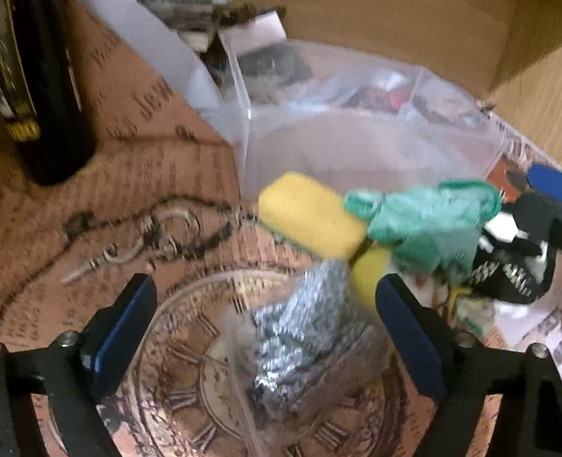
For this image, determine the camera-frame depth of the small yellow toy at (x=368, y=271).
14.7 cm

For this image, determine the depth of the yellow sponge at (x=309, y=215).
17.0 cm

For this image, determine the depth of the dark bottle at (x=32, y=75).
13.5 cm

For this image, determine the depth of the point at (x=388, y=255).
14.4 cm

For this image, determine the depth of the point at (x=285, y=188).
17.7 cm

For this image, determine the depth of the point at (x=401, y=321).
9.1 cm

